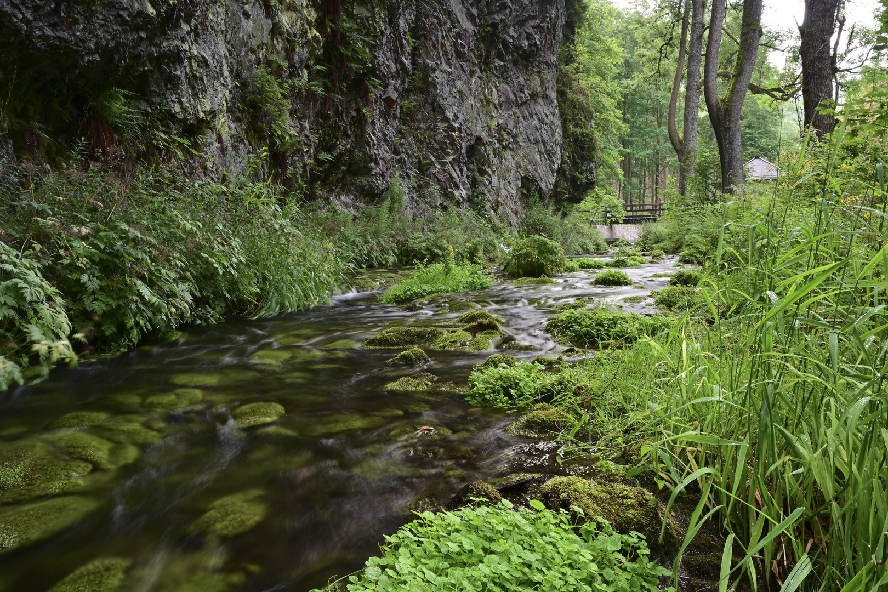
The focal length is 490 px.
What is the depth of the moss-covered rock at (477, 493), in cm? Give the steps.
Edges: (447, 505), (501, 498)
Physical size ≈ 25.3 cm
Size in the image = sqrt((501 - 447)^2 + (505 - 498)^2) = 54 px
Depth = focal length * physical size / size in the image = 490 * 25.3 / 54 = 229.6 cm
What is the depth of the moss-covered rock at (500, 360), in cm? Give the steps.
Edges: (480, 364), (517, 360)
Physical size ≈ 33.1 cm
Size in the image = sqrt((517 - 480)^2 + (364 - 360)^2) = 37 px
Depth = focal length * physical size / size in the image = 490 * 33.1 / 37 = 438.4 cm
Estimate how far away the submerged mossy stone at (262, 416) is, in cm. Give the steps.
Edges: (234, 417), (284, 408)
Physical size ≈ 36.8 cm
Size in the image = sqrt((284 - 234)^2 + (417 - 408)^2) = 51 px
Depth = focal length * physical size / size in the image = 490 * 36.8 / 51 = 353.6 cm
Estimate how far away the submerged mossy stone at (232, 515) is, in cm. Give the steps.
Edges: (187, 529), (266, 504)
Physical size ≈ 39.7 cm
Size in the image = sqrt((266 - 187)^2 + (529 - 504)^2) = 83 px
Depth = focal length * physical size / size in the image = 490 * 39.7 / 83 = 234.4 cm
